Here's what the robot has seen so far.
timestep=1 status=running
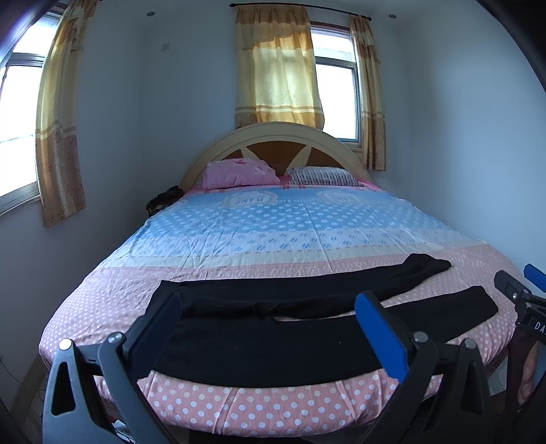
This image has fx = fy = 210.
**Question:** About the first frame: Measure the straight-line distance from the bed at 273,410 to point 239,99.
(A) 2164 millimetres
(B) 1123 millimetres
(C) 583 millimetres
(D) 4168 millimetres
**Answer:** A

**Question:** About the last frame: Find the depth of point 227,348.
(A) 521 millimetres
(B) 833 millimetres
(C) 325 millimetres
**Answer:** C

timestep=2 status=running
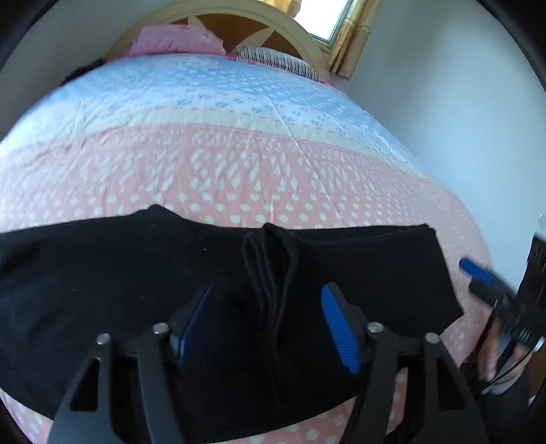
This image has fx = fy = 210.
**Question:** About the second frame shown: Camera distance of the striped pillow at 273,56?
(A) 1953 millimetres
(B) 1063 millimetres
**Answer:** B

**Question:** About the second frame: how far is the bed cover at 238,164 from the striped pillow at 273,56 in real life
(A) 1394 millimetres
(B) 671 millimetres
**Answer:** A

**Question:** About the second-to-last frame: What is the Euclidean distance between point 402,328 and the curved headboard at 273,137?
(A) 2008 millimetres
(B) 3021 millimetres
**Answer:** A

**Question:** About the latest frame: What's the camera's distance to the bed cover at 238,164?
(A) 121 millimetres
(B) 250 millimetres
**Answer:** B

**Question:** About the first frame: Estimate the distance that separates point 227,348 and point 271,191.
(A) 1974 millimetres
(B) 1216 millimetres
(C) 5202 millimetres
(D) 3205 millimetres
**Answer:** B

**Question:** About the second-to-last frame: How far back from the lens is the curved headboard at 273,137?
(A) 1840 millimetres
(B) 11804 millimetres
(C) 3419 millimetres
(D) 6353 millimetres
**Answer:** A

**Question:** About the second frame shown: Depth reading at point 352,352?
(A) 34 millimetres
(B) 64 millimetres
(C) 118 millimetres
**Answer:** B

